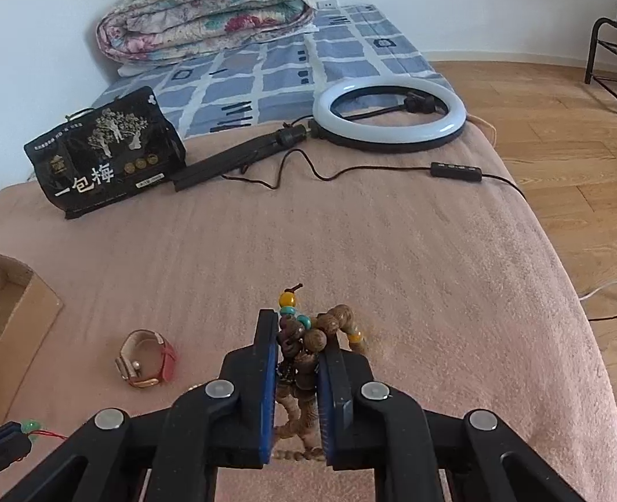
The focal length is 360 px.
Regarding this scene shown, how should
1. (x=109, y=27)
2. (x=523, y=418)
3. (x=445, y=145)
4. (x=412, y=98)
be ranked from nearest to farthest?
(x=523, y=418)
(x=445, y=145)
(x=412, y=98)
(x=109, y=27)

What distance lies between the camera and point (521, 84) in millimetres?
1249

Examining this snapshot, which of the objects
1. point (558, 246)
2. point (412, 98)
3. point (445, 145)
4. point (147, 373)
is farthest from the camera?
point (558, 246)

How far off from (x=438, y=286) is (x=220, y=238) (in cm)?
25.0

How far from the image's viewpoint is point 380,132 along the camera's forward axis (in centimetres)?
46.3

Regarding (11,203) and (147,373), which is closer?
(147,373)

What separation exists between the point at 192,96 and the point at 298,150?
17.09 inches

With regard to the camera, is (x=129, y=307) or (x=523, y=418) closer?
(x=523, y=418)

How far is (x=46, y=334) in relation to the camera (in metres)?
0.345

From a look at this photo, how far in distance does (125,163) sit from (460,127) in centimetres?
50.3

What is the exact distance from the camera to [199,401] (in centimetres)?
7.3

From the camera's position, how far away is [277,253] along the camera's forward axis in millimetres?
385

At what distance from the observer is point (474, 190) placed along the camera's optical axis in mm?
407

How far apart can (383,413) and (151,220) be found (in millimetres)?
455

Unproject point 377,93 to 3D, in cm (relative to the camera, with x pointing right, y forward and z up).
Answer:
(13.0, 59.8, 28.4)

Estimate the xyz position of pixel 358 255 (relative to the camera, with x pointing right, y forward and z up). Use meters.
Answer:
(0.051, 0.368, -0.005)

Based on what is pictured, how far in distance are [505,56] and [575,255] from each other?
1.265 m

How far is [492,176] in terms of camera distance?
0.417 m

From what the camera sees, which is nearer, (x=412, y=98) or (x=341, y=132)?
(x=341, y=132)

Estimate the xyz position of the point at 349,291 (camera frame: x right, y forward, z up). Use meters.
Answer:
(0.040, 0.340, -0.039)

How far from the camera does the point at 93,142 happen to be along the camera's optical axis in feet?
1.436

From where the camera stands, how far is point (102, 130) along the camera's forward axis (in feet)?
1.405

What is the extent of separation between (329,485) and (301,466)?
0.027 meters
